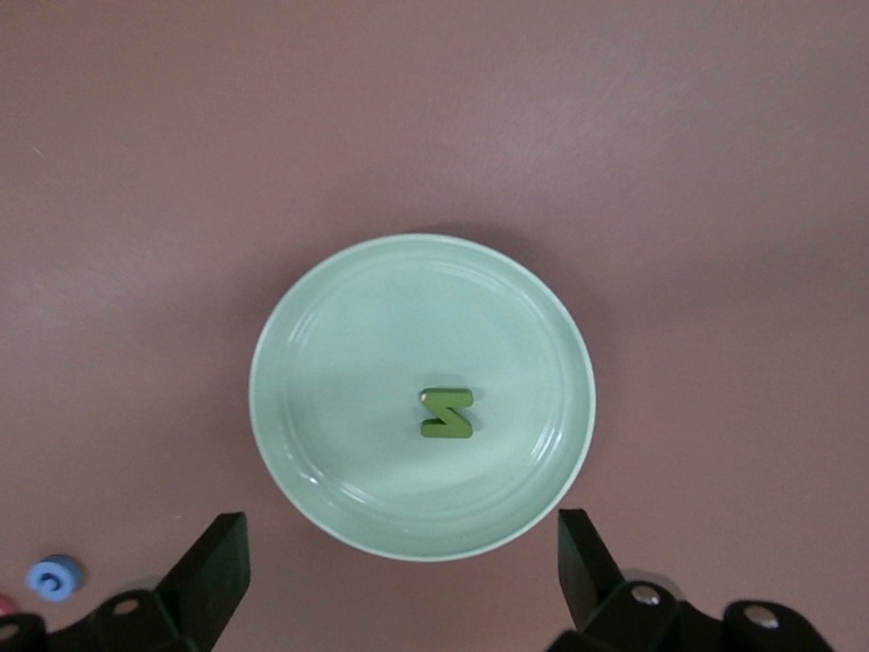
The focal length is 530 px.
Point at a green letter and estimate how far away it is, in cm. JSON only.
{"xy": [447, 413], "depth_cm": 31.6}
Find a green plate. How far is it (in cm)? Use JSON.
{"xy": [341, 341], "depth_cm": 31.4}
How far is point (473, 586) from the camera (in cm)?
35.3
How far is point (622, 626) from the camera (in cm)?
9.4
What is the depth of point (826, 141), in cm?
28.0
